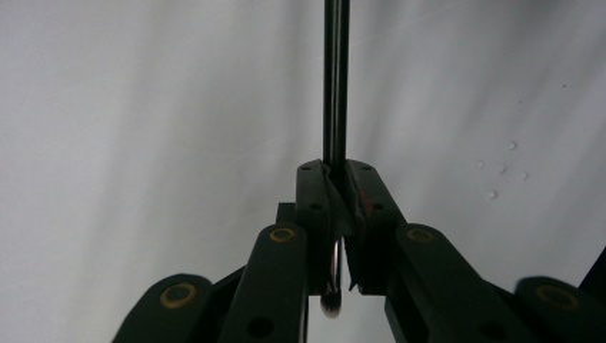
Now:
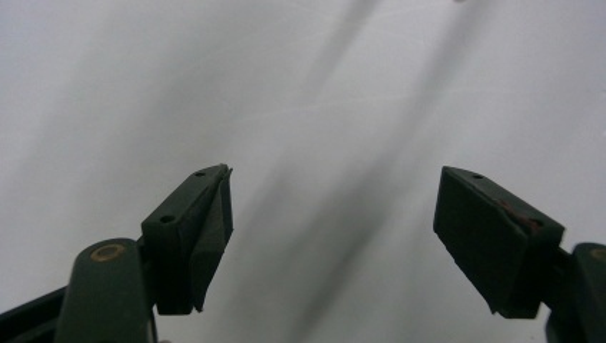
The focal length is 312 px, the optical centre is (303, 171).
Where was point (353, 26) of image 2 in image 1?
[249, 152]
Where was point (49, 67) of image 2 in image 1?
[49, 230]
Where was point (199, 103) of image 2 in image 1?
[154, 233]
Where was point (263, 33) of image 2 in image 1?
[183, 174]
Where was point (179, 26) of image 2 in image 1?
[123, 183]
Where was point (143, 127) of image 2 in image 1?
[122, 257]
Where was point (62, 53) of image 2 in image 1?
[54, 219]
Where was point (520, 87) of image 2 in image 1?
[404, 168]
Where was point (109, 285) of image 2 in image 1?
on the gripper
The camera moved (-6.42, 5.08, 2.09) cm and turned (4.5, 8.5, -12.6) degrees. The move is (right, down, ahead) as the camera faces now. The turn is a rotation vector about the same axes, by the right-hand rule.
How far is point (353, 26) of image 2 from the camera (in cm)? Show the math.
Same point in image 1: (249, 152)
Lens distortion: small
With the camera's turn undone = (249, 152) rotated by (-4.5, -8.5, 12.6) degrees = (203, 159)
Shift in x = 203 − 353 = -150 px
Pixels from centre = 203 − 303 = -100 px
Depth = (focal length × move right − pixels from centre × move ahead) / shift = (312 × (-6.42) − (-100) × 2.09) / (-150) = (-2003.04 − (-209)) / (-150) = -1794.04 / (-150) = 12.0 cm
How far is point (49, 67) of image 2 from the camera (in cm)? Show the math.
Same point in image 1: (49, 230)
Lens distortion: small
With the camera's turn undone = (49, 230) rotated by (-4.5, -8.5, 12.6) degrees = (-54, 194)
Shift in y = 194 − 67 = 127 px
Pixels from centre = 194 − 171 = 23 px
Depth = (focal length × move down − pixels from centre × move ahead) / shift = (312 × 5.08 − 23 × 2.09) / 127 = (1584.96 − 48.07) / 127 = 1536.89 / 127 = 12.1 cm
